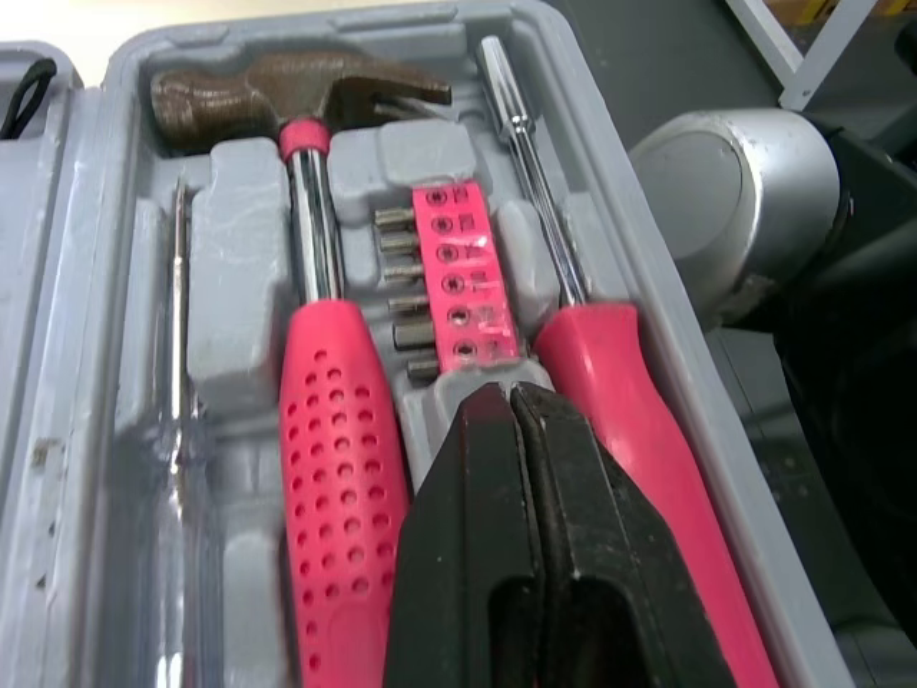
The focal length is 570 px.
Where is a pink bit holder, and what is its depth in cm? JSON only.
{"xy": [454, 273], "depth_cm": 11.8}
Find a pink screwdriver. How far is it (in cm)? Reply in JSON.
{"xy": [631, 417], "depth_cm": 9.8}
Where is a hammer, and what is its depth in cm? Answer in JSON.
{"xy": [324, 417], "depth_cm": 10.1}
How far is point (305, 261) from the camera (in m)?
0.120
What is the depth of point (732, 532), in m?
0.093
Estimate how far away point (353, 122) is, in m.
0.145
